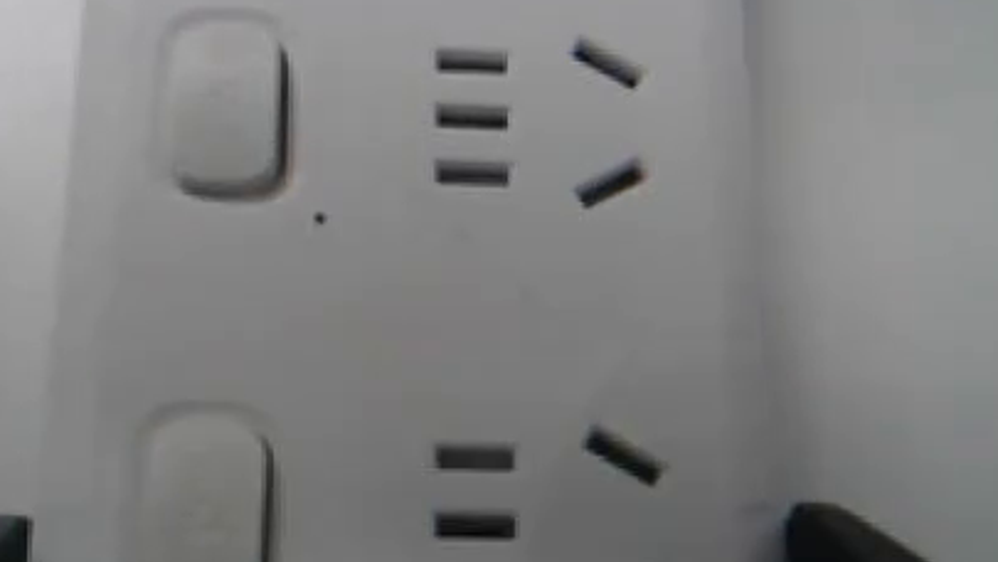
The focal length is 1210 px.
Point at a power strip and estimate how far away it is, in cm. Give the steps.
Position in the image: (410, 331)
Endpoints: (55, 350), (760, 350)
Span in the image = 760 - 55 = 705 px
Actual span ≈ 6.6 cm
Depth = focal length * actual span / span in the image = 1210 * 6.6 / 705 = 11.3 cm
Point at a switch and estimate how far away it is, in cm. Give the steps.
Position in the image: (200, 521)
Endpoints: (136, 515), (266, 524)
Span in the image = sqrt((266 - 136)^2 + (524 - 515)^2) = 130 px
Actual span ≈ 1.1 cm
Depth = focal length * actual span / span in the image = 1210 * 1.1 / 130 = 10.2 cm
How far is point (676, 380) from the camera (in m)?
0.113
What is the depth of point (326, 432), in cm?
10.8
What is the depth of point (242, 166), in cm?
11.5
